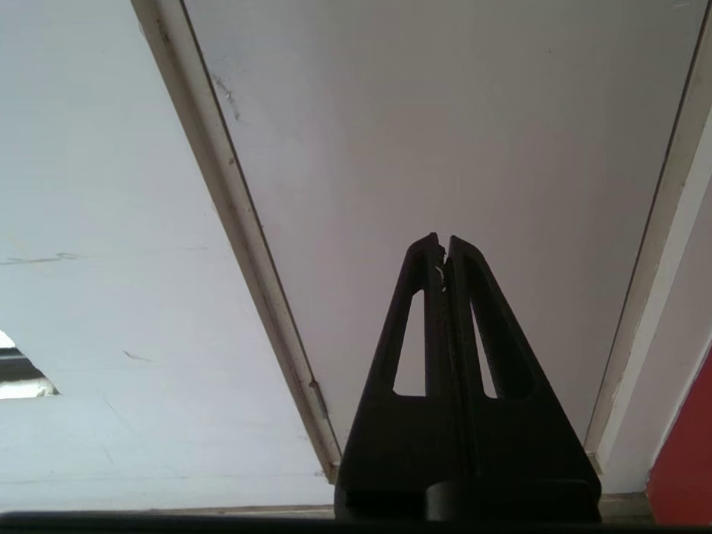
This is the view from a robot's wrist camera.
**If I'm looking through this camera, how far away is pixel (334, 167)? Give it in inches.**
22 in.

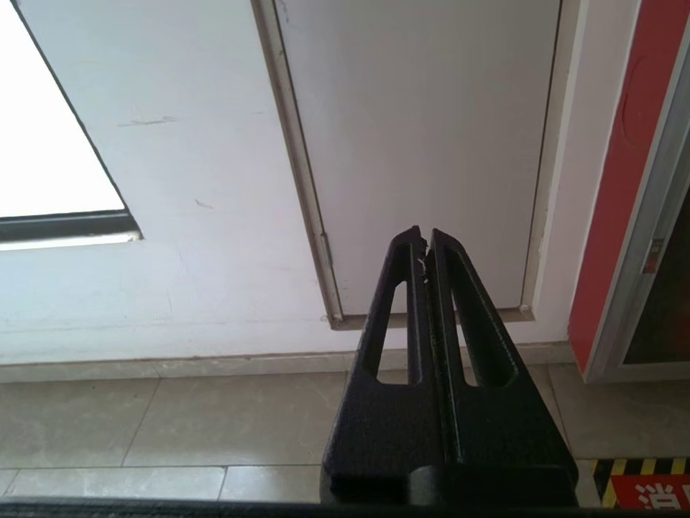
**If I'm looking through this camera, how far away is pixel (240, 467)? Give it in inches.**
47 in.

